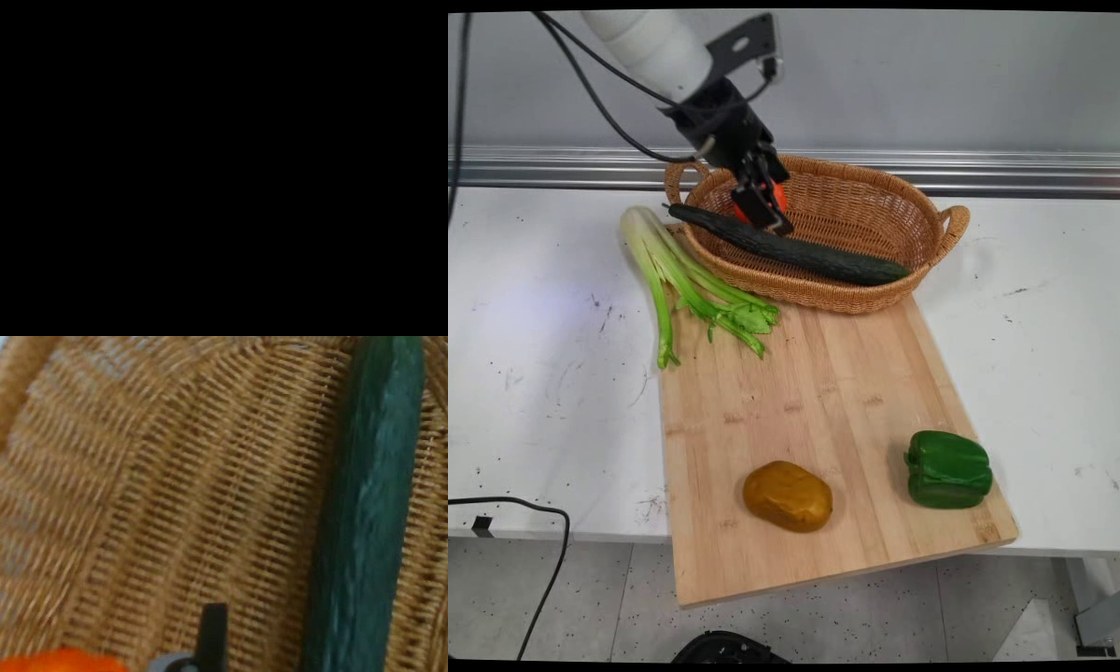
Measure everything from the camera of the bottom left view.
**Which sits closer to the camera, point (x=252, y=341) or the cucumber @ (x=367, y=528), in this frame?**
The cucumber @ (x=367, y=528).

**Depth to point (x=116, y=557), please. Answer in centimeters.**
33 cm.

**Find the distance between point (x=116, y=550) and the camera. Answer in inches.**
13 in.

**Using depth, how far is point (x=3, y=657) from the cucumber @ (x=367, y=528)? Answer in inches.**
7 in.

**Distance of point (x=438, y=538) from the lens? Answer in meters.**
0.31 m.

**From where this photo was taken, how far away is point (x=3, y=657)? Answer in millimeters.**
312 mm.

